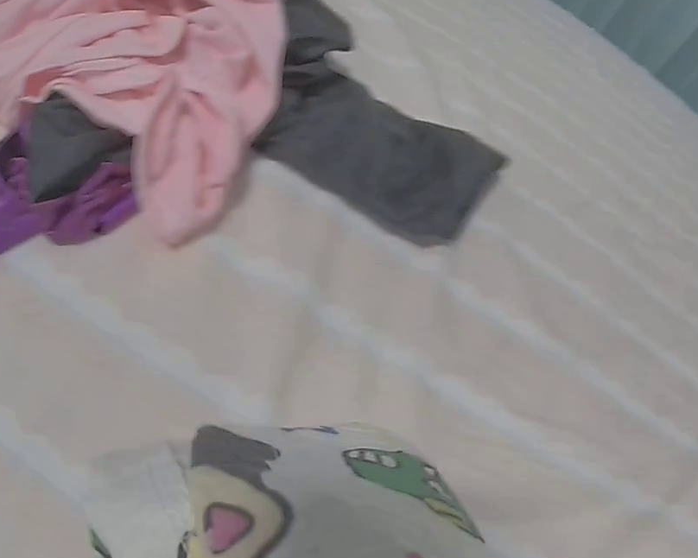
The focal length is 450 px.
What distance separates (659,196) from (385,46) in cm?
38.2

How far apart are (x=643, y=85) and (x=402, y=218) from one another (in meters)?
0.819

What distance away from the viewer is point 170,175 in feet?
0.944

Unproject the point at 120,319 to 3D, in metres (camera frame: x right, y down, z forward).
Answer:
(-0.128, 0.016, 0.255)

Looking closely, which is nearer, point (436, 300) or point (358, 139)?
point (436, 300)

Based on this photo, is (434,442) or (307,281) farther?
(307,281)

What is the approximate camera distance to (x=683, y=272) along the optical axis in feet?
1.387

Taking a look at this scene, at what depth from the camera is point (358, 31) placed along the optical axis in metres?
0.517

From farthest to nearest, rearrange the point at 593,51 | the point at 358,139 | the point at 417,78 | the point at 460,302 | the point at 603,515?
the point at 593,51, the point at 417,78, the point at 358,139, the point at 460,302, the point at 603,515

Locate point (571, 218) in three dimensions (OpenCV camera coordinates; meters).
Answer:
(0.208, -0.069, 0.410)

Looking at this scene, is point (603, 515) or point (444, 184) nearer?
point (603, 515)

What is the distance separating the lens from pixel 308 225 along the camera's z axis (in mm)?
321

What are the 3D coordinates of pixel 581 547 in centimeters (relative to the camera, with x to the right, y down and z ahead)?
(13.6, 15.8, 21.1)

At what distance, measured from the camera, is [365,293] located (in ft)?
0.968

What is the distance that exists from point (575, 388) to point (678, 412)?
0.116 m

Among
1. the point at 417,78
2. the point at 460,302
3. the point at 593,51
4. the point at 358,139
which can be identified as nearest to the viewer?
the point at 460,302

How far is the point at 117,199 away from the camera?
0.286 m

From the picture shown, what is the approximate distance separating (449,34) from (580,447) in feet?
1.837

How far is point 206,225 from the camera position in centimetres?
30.5

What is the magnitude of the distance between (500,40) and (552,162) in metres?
0.297

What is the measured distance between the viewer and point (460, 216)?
1.054 feet

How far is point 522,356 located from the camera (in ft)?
0.955

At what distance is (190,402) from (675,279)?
18.41 inches
